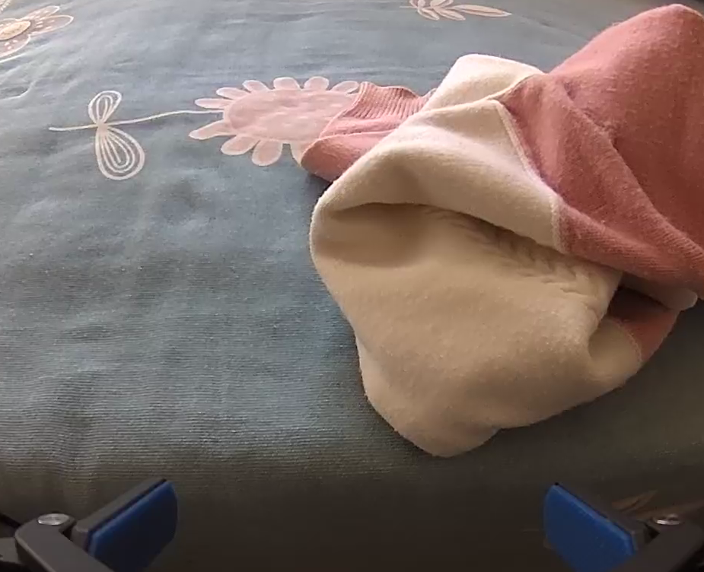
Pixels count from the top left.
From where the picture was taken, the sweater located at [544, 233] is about twenty-one centimetres away.
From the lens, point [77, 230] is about thirty-one centimetres away.
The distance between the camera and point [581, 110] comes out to twenty-three centimetres.
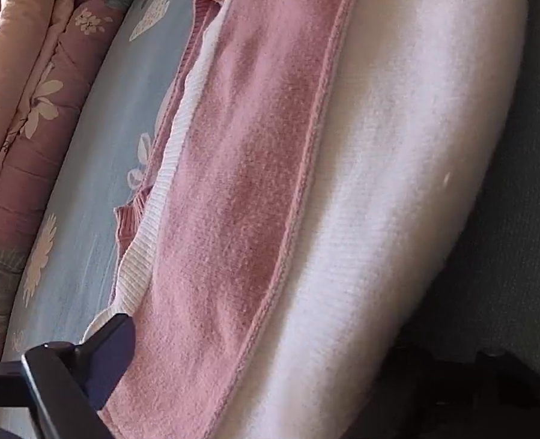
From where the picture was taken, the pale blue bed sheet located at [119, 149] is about forty-four centimetres away.
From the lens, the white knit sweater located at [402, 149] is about thirteen centimetres away.
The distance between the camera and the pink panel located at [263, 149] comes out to nineteen centimetres.
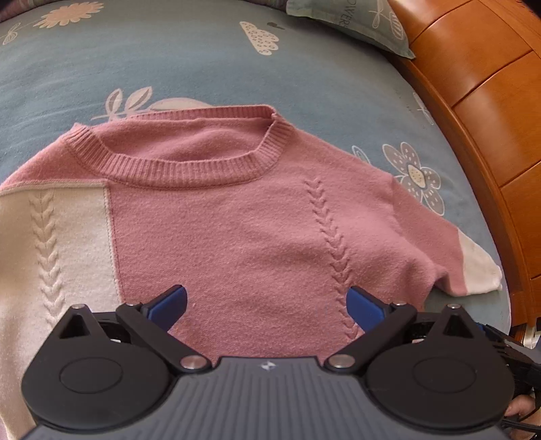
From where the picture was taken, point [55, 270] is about thirteen centimetres away.
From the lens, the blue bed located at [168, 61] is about twenty-five centimetres away.
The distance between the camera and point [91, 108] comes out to nineteen centimetres.
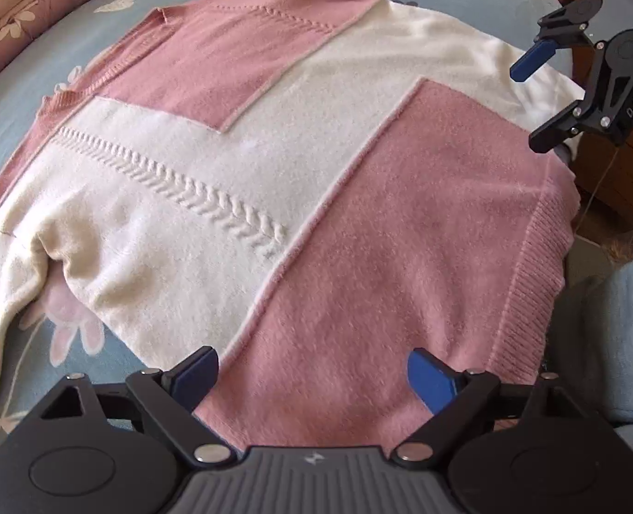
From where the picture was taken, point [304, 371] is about sixteen centimetres away.
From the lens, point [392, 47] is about twenty-eight centimetres away.
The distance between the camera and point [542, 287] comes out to eighteen centimetres.
